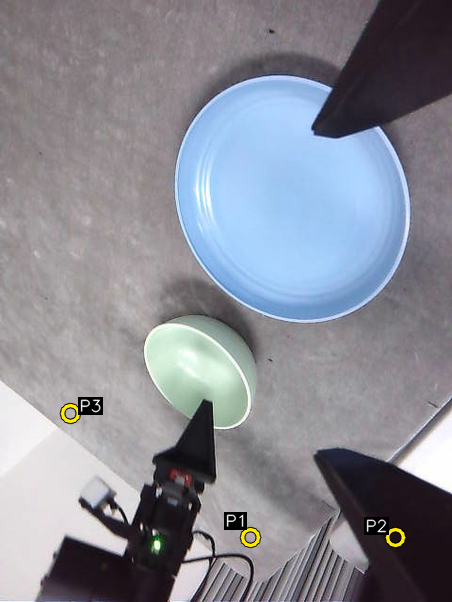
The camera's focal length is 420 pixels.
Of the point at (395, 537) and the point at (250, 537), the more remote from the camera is the point at (250, 537).
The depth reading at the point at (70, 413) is 0.783 m.
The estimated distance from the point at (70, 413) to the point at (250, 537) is 0.381 m.
